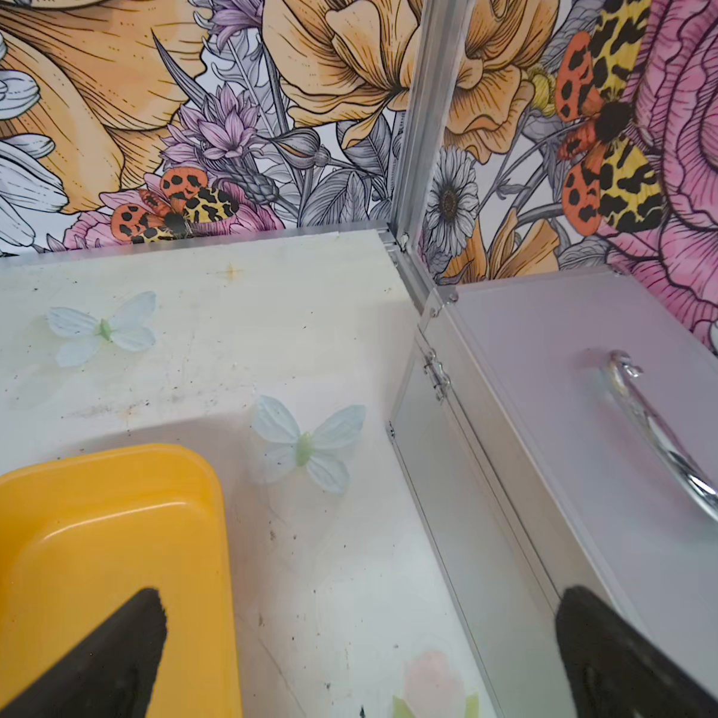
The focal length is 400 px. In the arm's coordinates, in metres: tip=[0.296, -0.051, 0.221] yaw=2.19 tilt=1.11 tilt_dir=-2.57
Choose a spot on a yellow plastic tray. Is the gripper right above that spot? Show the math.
Yellow plastic tray: at (83, 529)
Where the gripper would land: (326, 669)
Offset right in the picture ≈ -0.183 m
Offset up in the picture ≈ 0.080 m
Picture right, in the arm's axes = (cos(yaw), sin(yaw)) = (cos(2.19), sin(2.19)) = (-0.580, 0.814)
Picture up, in the arm's axes = (-sin(yaw), cos(yaw)) = (-0.814, -0.580)
Move = offset right × picture right + offset up × picture up = -0.183 × (-0.580, 0.814) + 0.080 × (-0.814, -0.580) = (0.041, -0.195) m
New position = tip + move = (0.296, -0.051) + (0.041, -0.195) = (0.337, -0.246) m
Distance to move = √(0.041² + (-0.195)²) = 0.199 m
Lined up (within 0.02 m)? 0.199 ≥ 0.02, so no
